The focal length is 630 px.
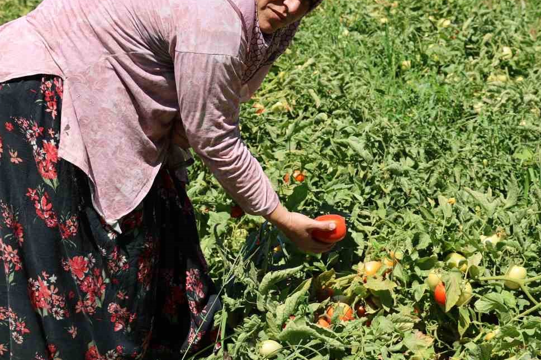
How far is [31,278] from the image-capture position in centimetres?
173

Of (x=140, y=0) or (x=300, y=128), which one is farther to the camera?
(x=300, y=128)

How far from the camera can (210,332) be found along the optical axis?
2033 millimetres

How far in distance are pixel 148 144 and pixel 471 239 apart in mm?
1031

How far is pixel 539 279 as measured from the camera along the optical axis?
76.0 inches

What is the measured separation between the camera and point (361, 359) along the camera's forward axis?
1696mm

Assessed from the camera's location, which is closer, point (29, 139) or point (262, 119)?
point (29, 139)

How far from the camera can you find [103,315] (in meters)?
1.78

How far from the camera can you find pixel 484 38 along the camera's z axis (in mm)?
3529

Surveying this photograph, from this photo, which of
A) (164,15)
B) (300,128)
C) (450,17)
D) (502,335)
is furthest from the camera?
(450,17)

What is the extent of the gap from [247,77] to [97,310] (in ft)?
2.45

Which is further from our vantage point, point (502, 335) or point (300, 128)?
point (300, 128)

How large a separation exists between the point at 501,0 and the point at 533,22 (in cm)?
34

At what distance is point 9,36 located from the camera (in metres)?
1.59

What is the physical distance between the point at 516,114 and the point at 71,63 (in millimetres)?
1953

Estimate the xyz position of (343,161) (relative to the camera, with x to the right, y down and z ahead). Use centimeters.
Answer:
(28, -7, 242)

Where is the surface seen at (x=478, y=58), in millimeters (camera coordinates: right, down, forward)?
(1202, -704, 3567)

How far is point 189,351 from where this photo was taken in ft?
6.70

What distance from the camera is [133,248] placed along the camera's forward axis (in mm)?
1745

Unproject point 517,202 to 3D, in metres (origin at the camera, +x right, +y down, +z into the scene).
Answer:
(0.92, 0.09, 2.33)

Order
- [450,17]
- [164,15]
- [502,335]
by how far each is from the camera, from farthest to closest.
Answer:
[450,17] → [502,335] → [164,15]

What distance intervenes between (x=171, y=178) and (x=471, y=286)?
0.97m

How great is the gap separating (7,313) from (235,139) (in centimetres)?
80
